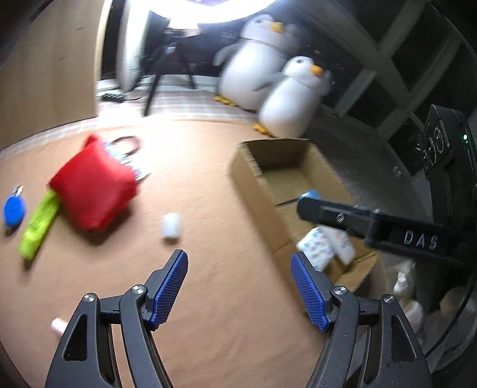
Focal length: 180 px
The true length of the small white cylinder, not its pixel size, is 34 millimetres.
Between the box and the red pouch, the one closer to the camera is the red pouch.
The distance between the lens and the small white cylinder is 211 millimetres.
